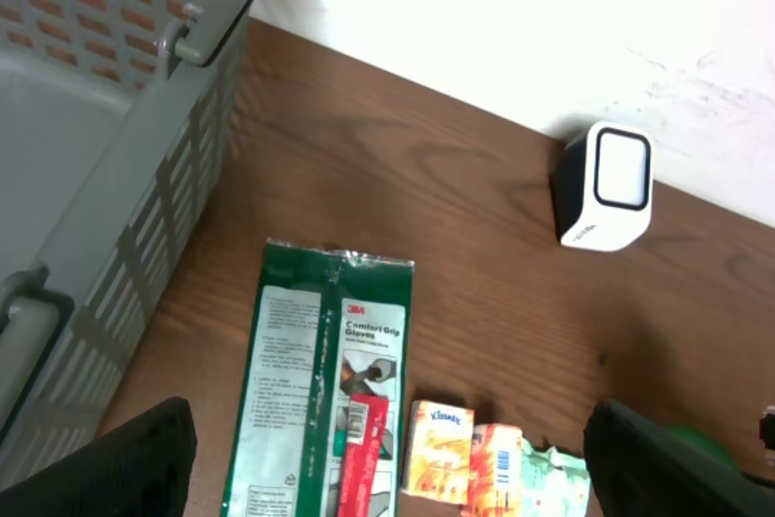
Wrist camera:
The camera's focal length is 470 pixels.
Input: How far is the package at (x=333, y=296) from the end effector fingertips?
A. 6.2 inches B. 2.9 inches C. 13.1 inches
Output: C.
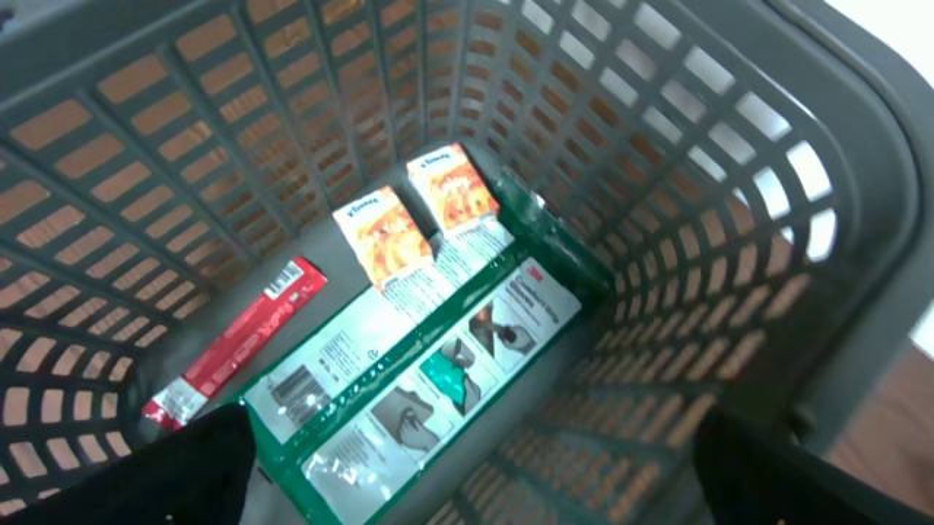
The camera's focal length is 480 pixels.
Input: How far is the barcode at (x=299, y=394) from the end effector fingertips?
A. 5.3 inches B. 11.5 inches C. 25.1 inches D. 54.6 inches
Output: B.
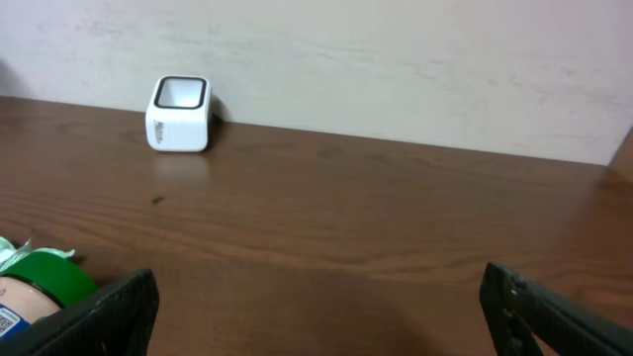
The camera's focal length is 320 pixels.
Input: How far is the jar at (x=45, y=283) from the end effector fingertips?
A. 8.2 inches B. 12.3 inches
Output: A.
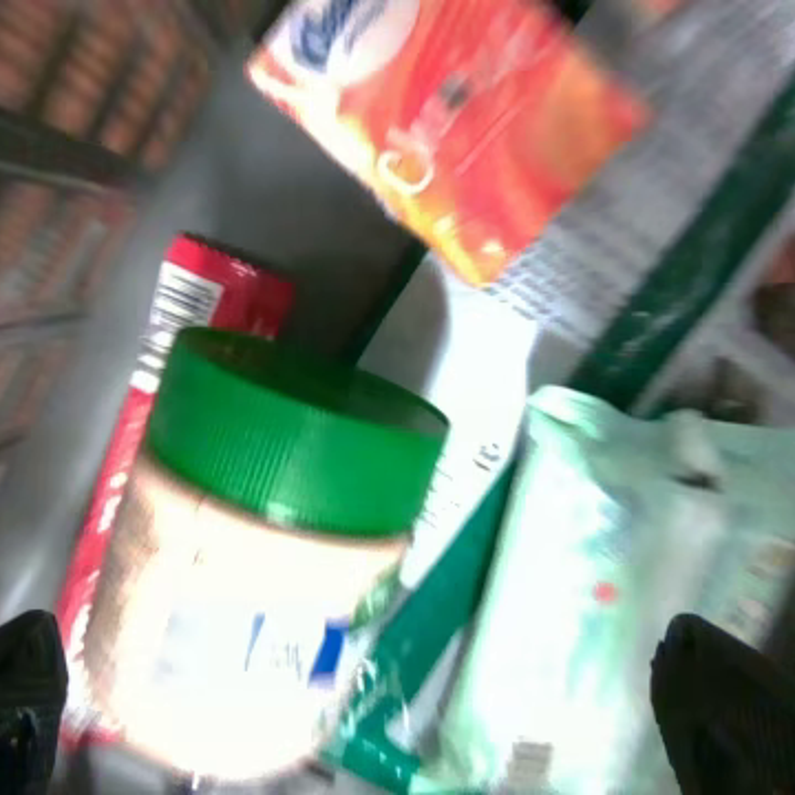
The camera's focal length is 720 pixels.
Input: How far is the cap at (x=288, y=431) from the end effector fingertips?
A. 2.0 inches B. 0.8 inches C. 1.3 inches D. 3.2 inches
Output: A.
